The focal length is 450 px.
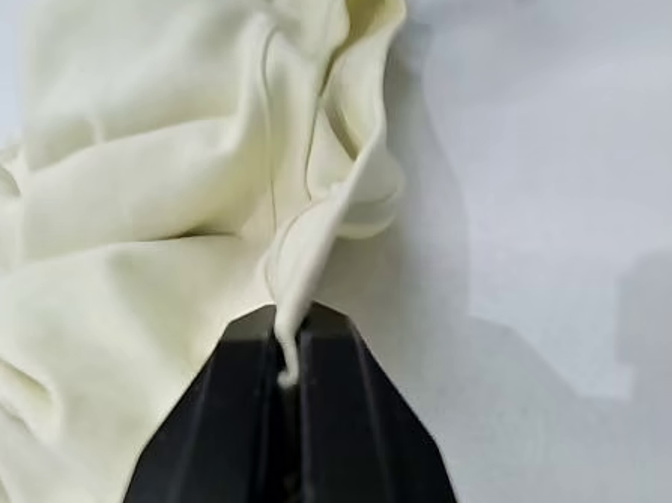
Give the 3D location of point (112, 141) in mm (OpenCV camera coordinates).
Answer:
(-65, -31, 135)

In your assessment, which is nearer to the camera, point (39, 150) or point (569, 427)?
point (569, 427)

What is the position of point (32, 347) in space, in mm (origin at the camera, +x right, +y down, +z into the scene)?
(-81, 26, 118)

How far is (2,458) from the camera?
119 millimetres

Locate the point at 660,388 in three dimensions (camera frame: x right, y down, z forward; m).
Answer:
(0.075, 0.032, 0.105)

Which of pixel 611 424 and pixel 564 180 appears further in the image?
pixel 564 180

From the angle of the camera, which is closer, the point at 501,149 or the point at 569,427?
the point at 569,427

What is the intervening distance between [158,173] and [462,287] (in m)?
0.093

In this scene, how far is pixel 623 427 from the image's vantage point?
0.104 meters

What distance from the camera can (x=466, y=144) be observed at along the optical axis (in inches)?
6.42

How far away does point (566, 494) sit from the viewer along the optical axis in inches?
3.98

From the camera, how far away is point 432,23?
0.198 m

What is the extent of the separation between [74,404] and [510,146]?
5.93 inches

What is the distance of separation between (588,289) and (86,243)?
0.463 feet

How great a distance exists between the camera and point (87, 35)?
153mm

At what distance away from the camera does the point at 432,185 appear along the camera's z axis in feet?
0.523

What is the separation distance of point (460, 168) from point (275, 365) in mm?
112

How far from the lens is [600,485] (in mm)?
99

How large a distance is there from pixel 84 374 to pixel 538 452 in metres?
0.116

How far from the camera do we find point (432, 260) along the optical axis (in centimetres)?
14.5

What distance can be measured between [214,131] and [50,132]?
0.056 meters
